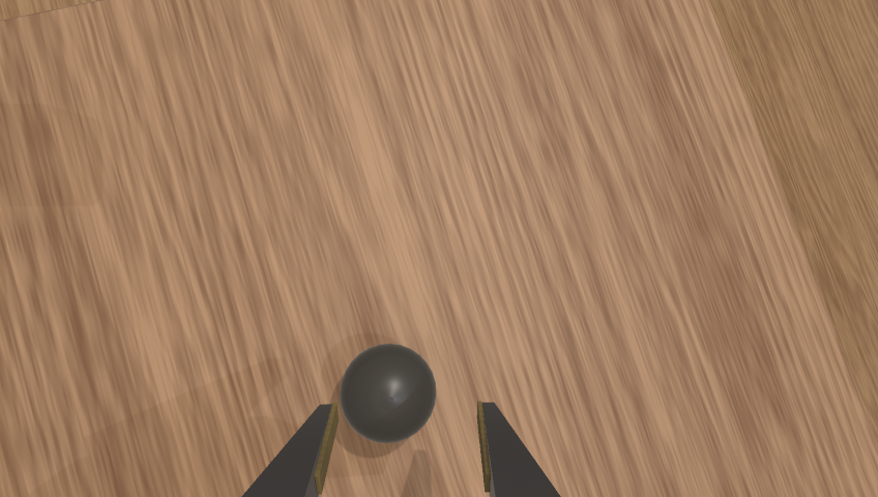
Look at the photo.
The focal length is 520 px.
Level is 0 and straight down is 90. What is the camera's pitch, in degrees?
79

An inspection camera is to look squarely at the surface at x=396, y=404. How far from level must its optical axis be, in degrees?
81

